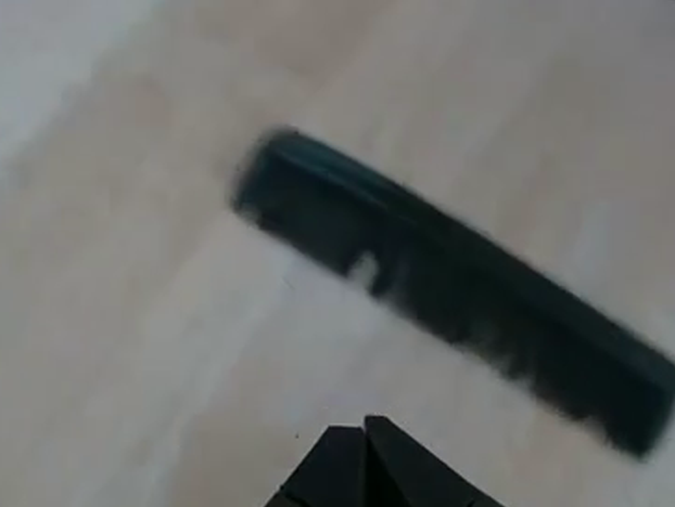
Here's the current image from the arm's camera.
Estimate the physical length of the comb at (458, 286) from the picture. 0.130 metres
